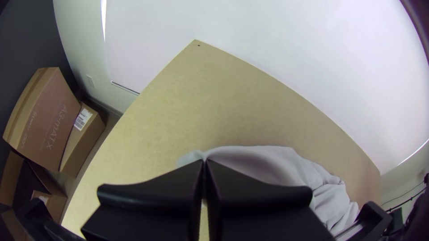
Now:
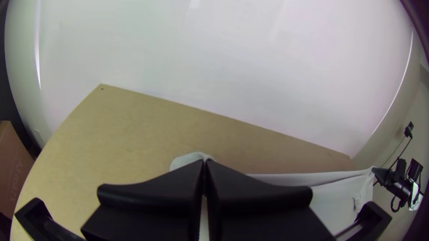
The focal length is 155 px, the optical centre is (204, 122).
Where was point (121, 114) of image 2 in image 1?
[227, 77]
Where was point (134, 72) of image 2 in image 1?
[239, 38]
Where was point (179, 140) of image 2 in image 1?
[280, 116]
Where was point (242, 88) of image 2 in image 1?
[330, 82]
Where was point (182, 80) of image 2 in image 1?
[284, 58]
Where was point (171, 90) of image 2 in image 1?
[271, 65]
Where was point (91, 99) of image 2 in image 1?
[189, 54]
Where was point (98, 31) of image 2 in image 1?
out of view
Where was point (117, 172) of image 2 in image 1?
[231, 138]
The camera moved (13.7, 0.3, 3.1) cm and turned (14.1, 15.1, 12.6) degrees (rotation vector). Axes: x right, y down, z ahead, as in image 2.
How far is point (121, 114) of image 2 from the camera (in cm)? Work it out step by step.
In image 1: (227, 77)
Lens distortion: too large to triangulate
Depth by eye ≈ 31.8 cm
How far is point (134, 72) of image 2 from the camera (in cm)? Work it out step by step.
In image 1: (239, 38)
Lens distortion: too large to triangulate
Depth by eye ≈ 36.6 cm
